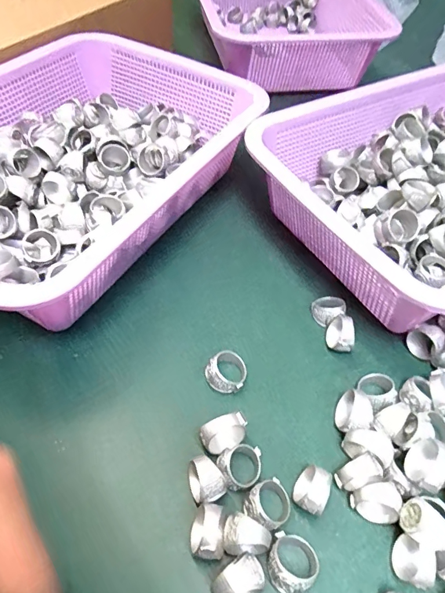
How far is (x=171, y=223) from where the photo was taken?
14.69 inches

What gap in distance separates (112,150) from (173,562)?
31.2 cm

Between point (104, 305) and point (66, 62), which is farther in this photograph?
point (66, 62)

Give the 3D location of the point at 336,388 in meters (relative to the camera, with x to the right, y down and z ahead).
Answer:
(0.079, 0.064, 0.295)

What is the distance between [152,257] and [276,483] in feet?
0.663

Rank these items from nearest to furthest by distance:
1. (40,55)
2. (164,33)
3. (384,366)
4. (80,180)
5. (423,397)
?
(423,397)
(384,366)
(80,180)
(40,55)
(164,33)

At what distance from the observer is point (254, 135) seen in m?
0.343

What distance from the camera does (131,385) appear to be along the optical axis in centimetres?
29.5

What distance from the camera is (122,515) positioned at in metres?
0.241

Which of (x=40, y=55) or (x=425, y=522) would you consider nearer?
(x=425, y=522)

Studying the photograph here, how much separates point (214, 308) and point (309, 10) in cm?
55.9

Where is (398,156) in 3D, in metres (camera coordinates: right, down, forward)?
(0.149, -0.119, 0.362)

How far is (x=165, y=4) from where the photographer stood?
1.851 ft

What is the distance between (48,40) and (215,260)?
0.274 metres

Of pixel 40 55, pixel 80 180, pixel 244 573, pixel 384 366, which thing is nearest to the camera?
pixel 244 573

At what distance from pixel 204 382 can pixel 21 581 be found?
184 mm

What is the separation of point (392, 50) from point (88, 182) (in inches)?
20.62

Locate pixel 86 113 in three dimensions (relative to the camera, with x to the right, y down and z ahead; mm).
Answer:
(-126, -169, 394)

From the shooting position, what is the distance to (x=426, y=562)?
0.703ft

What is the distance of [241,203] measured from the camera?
0.421 meters

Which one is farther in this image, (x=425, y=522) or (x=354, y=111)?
(x=354, y=111)

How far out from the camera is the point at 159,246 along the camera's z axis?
366 mm

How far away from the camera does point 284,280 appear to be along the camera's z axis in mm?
361
